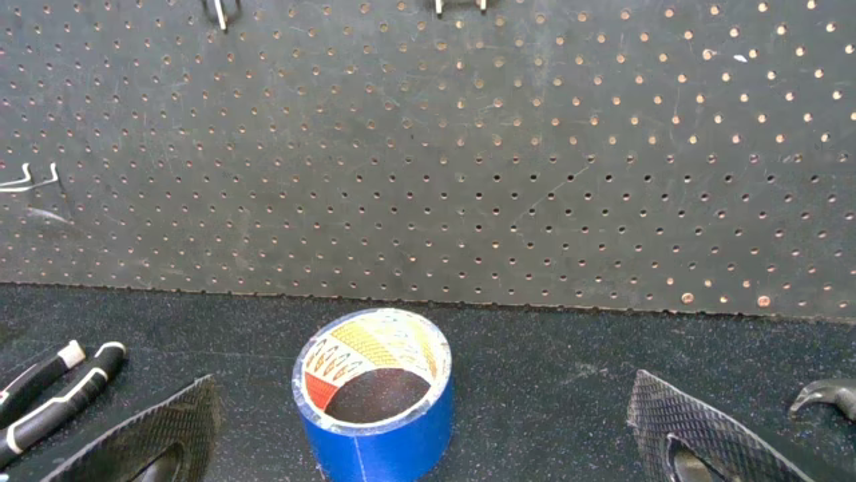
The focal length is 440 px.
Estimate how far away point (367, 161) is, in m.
0.324
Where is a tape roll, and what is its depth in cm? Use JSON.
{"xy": [372, 367], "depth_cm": 29.1}
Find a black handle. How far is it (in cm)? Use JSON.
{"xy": [55, 413], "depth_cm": 27.7}
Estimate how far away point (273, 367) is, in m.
0.309
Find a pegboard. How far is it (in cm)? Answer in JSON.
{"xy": [563, 153], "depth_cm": 29.9}
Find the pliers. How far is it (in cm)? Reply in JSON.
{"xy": [31, 427], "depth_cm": 26.8}
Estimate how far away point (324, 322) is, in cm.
34.8
